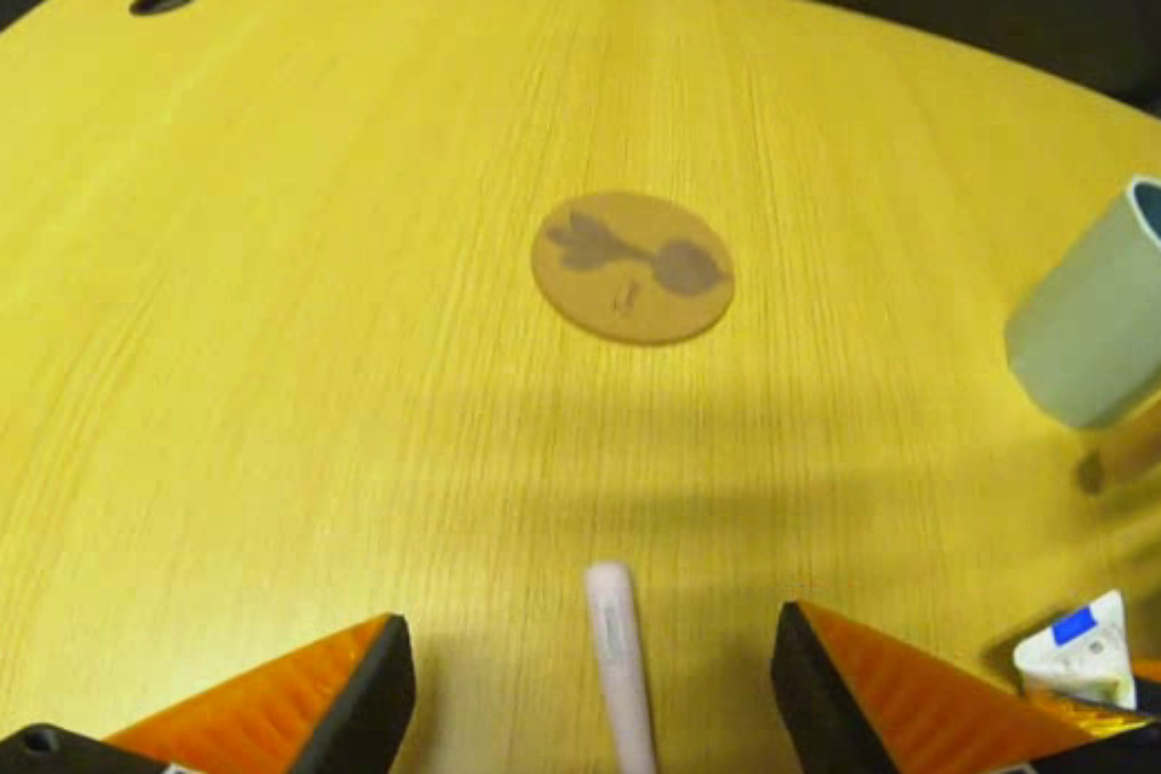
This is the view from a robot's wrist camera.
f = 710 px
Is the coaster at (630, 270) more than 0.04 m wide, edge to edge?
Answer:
yep
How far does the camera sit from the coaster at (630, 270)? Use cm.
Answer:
29.0 cm
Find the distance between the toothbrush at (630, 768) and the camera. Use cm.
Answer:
16.5 cm
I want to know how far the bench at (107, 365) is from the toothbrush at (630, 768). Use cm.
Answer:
23.3 cm
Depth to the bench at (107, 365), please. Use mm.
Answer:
218 mm
